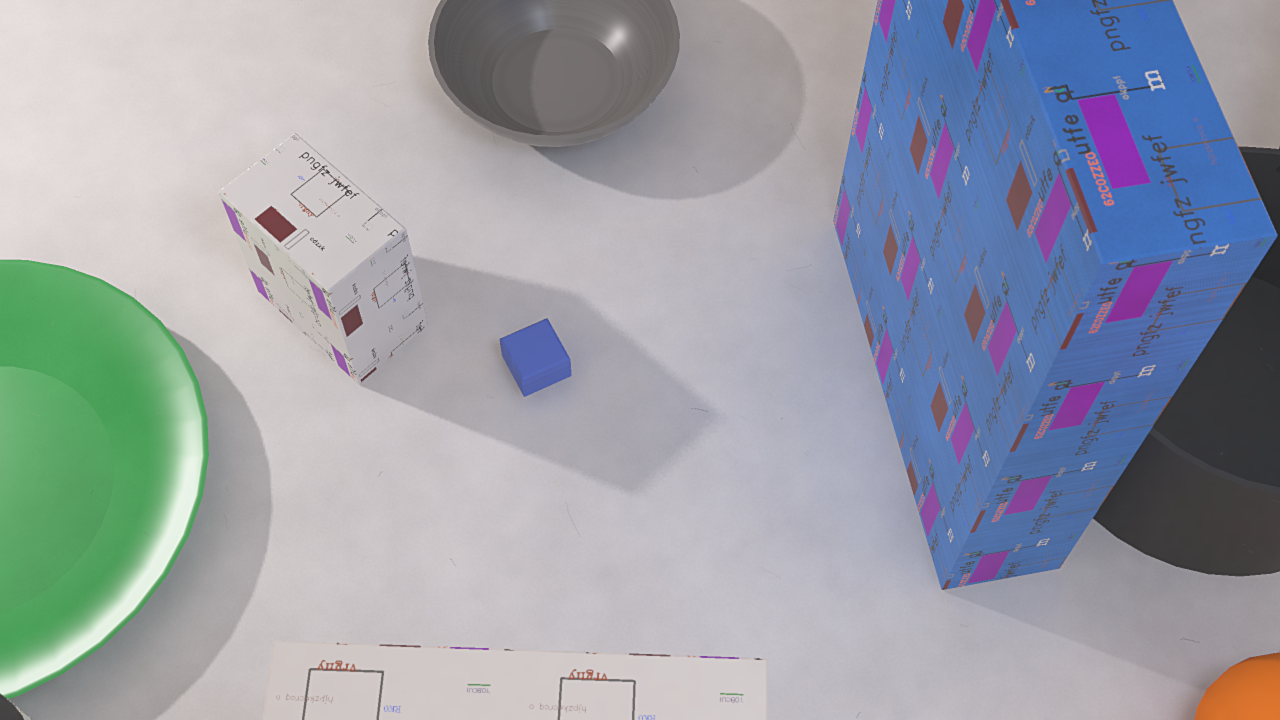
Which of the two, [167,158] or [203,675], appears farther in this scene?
[167,158]

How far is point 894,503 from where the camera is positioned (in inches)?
29.17

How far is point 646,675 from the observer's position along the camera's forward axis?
1.607 ft

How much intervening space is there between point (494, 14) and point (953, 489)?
0.364 meters

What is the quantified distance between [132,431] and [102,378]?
1.30 inches

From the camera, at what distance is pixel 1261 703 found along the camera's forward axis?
2.077 ft

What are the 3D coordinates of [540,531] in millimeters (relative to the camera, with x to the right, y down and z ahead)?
(-45, 78, 734)

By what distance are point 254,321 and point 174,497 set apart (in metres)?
0.104

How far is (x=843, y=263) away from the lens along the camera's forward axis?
0.802 metres

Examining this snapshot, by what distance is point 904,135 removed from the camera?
659 millimetres

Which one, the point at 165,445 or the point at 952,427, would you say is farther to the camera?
the point at 165,445

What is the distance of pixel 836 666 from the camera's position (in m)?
0.705

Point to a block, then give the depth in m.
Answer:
(535, 357), 0.754 m

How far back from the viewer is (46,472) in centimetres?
74.2

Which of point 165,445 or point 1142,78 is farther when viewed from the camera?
point 165,445

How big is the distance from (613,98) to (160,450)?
0.956 ft

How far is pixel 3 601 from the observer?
712 millimetres

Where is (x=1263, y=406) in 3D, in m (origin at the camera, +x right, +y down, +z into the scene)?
(0.294, 0.022, 0.761)
